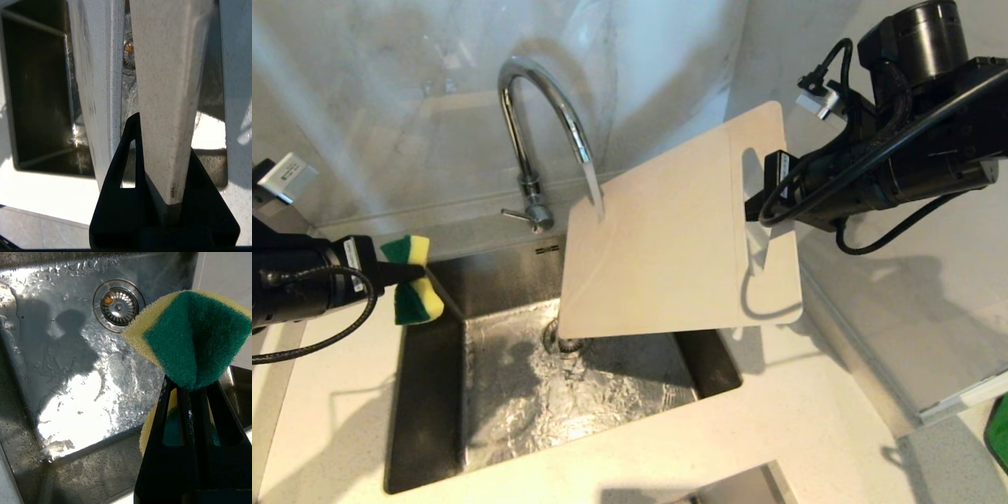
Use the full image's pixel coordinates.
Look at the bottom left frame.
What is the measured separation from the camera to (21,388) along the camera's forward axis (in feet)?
1.660

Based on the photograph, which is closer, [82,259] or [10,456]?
[10,456]

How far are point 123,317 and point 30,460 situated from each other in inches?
13.09

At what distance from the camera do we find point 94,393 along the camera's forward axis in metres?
0.544

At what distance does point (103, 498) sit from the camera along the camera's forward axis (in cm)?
34.6

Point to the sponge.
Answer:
[196,340]

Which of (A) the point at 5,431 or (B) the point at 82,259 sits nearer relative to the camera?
(A) the point at 5,431

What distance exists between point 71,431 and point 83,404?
2.29 inches

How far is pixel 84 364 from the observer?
54.1 cm

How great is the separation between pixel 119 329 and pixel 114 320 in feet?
0.071

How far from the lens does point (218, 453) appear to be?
7.8cm

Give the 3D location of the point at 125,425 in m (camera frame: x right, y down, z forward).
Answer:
(0.001, 0.103, 0.560)

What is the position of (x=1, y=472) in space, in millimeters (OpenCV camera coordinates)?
(-138, 107, 310)

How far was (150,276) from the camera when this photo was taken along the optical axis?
0.588 m

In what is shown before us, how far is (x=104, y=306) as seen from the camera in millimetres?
559

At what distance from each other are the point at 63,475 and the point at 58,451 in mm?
48

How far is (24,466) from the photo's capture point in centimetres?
38.4
